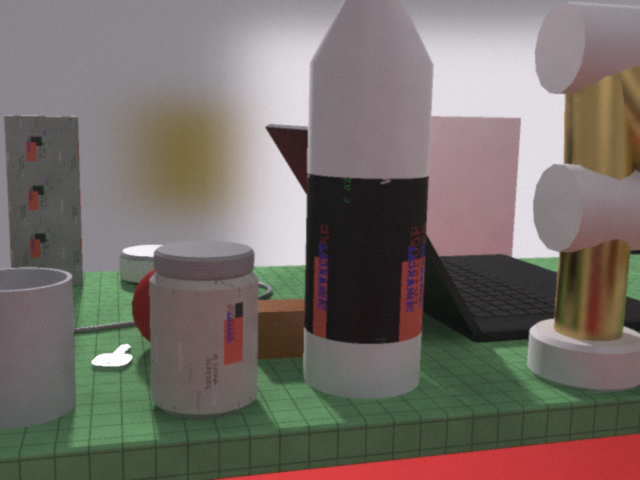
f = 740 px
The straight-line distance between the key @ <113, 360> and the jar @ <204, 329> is 15.0 centimetres.
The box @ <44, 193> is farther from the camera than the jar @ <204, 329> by 34.6 centimetres.
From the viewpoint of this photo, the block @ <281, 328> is 60.1 centimetres away.
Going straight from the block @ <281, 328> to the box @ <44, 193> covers 36.3 centimetres.
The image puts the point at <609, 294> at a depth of 54.6 centimetres.
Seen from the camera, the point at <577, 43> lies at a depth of 52.2 centimetres.
